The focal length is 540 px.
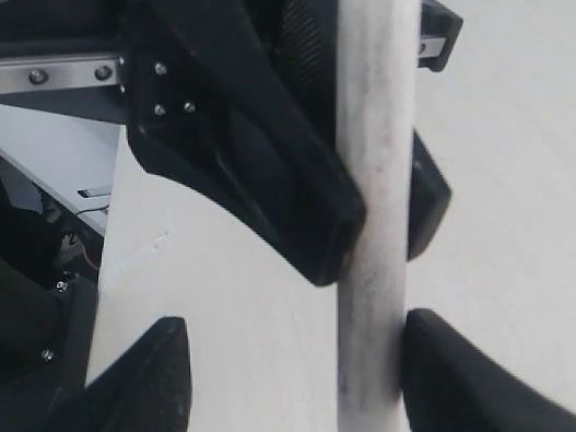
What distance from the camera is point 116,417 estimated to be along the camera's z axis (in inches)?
3.09

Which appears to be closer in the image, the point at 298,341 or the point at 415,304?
the point at 415,304

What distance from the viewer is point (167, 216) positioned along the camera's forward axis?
1.937 feet

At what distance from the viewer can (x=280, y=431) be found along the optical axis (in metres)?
0.367

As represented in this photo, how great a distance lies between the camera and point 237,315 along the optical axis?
1.479 ft

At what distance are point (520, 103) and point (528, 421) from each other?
40.2 centimetres

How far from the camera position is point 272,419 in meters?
0.376

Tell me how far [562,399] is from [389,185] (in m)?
0.244

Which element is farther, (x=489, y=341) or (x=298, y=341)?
(x=298, y=341)

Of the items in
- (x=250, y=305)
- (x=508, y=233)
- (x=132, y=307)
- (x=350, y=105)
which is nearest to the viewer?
(x=350, y=105)

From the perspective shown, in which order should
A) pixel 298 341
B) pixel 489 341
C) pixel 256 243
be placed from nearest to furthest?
1. pixel 489 341
2. pixel 298 341
3. pixel 256 243

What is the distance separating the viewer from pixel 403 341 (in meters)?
0.115

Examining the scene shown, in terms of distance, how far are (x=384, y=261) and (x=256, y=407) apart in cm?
31.0

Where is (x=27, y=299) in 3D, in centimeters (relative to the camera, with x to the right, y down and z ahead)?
(-26.0, 8.3, 54.5)

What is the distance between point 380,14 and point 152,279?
487 mm

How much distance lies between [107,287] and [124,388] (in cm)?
51.8

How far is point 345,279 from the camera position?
0.373ft

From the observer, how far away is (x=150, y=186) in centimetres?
64.4

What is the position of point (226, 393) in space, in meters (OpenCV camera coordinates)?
(-0.046, 0.133, 0.410)

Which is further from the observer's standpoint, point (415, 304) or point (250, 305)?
point (250, 305)

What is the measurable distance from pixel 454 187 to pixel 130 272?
0.343 meters

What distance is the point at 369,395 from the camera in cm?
11.9

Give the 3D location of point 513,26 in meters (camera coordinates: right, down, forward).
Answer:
(0.204, -0.171, 0.489)
